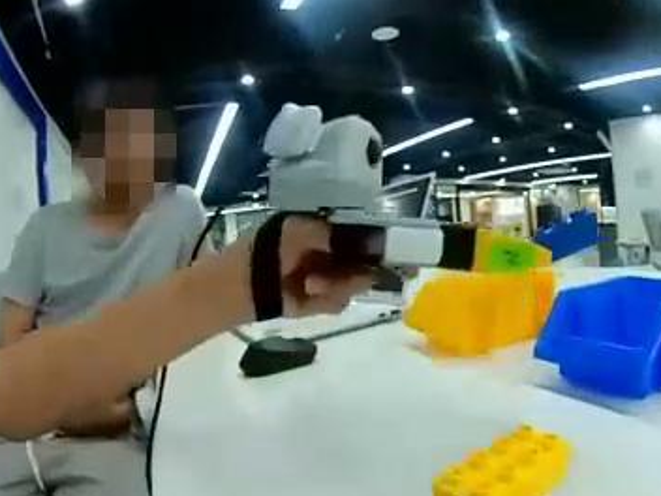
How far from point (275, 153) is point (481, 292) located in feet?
0.904

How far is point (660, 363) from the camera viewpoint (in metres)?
0.217

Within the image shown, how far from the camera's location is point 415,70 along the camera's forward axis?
3.616 metres

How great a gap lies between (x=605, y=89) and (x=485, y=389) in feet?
15.136

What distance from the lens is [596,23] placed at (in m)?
2.327

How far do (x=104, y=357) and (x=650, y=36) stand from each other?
3.884 metres

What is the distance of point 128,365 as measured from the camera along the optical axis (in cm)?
29.5

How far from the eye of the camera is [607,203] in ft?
13.742

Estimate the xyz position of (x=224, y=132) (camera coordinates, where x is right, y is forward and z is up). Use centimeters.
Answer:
(-135.3, 463.4, 143.5)

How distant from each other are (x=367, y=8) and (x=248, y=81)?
1.458 meters

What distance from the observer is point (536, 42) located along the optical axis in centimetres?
284.0

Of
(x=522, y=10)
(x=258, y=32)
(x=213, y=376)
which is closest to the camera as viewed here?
(x=213, y=376)

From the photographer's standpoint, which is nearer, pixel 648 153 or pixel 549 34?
pixel 549 34

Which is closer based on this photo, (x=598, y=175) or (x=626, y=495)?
(x=626, y=495)

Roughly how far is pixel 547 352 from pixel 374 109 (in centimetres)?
457.4

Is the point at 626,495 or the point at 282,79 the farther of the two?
the point at 282,79

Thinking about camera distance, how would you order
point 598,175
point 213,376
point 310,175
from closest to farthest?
point 310,175, point 213,376, point 598,175

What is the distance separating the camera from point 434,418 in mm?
275

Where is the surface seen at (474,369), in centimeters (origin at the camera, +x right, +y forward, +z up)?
(14.2, 36.4, -12.1)

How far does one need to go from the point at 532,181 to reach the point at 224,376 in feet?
16.600

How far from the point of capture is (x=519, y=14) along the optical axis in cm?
250.5

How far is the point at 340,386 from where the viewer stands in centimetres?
38.3

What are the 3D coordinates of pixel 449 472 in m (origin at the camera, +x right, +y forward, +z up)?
(0.045, 0.137, -0.091)
